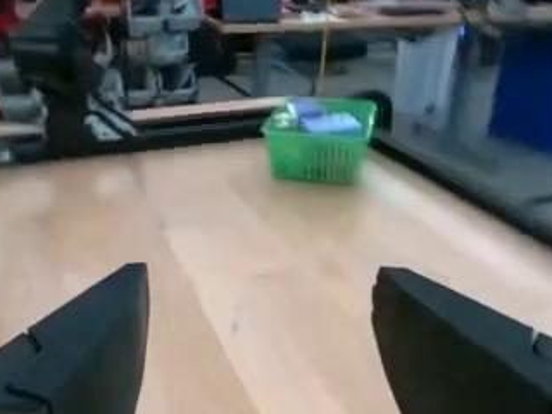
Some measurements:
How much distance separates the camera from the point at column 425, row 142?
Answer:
131.0 inches
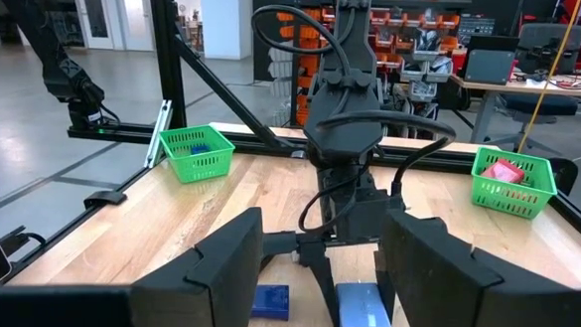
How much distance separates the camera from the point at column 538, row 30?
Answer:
95.1 inches
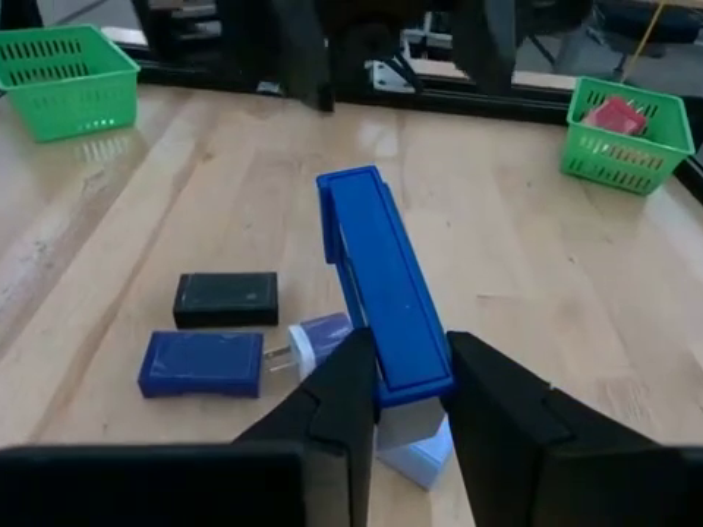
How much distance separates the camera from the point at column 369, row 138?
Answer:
19.7 inches
